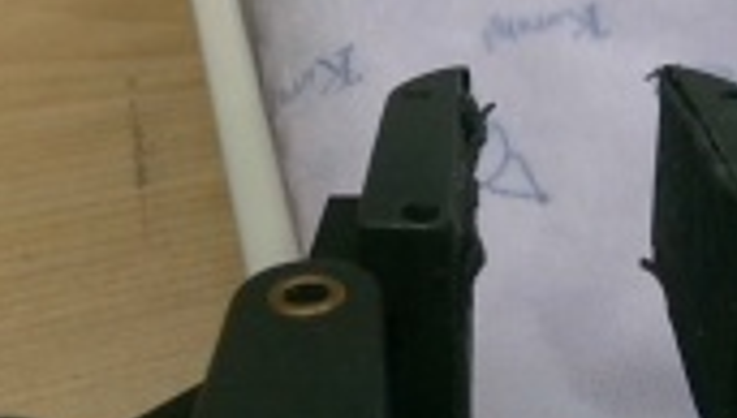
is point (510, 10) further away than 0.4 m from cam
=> no
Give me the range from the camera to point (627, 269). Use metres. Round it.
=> Somewhere near 0.17 m.
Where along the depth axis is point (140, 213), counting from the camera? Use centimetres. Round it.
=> Somewhere near 21 cm.
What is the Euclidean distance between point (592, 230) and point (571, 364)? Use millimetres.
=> ~26 mm
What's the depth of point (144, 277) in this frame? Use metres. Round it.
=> Somewhere near 0.20 m.
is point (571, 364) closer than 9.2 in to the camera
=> yes
